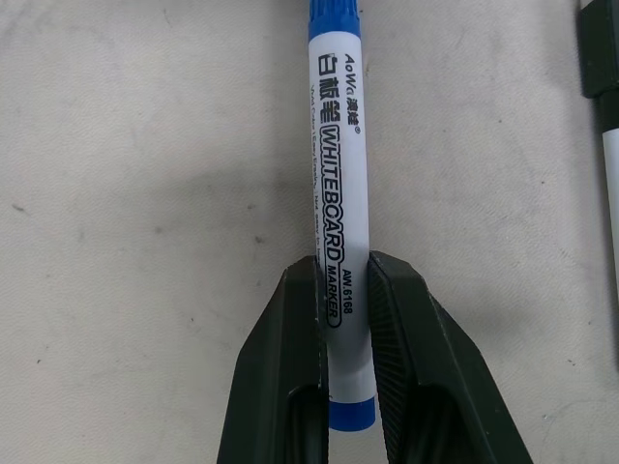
Which is farther out, the spot at pixel [262, 339] or the blue-capped marker at [340, 174]?
It's the blue-capped marker at [340, 174].
I need the actual distance from the blue-capped marker at [340, 174] to the spot at pixel [487, 387], not the on-screen one.
My estimate is 5.2 centimetres.
Under 2 centimetres from the camera, the spot at pixel [487, 387]? True or false?
False.
Range to the spot at pixel [579, 372]?
It's 10.6 centimetres away.
